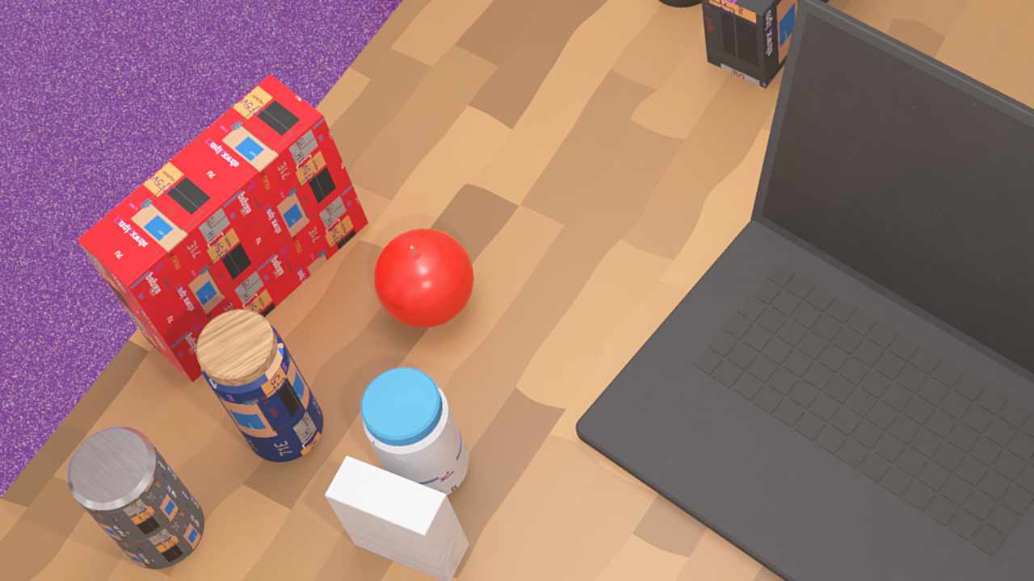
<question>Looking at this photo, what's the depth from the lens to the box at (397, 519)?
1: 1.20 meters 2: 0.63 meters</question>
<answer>1</answer>
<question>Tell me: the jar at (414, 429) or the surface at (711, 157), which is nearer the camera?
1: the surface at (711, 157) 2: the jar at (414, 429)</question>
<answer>2</answer>
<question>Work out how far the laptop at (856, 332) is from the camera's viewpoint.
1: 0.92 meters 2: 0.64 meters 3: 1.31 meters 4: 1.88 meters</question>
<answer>3</answer>
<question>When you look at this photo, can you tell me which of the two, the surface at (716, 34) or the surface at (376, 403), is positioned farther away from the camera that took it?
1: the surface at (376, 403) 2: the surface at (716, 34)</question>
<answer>2</answer>
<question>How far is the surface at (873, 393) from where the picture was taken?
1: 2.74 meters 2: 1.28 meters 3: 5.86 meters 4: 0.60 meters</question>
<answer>2</answer>
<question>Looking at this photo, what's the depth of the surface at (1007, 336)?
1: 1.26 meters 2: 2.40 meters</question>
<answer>1</answer>
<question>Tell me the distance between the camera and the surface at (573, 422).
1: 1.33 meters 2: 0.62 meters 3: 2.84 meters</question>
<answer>1</answer>
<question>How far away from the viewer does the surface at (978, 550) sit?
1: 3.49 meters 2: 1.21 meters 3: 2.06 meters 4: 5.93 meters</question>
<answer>2</answer>
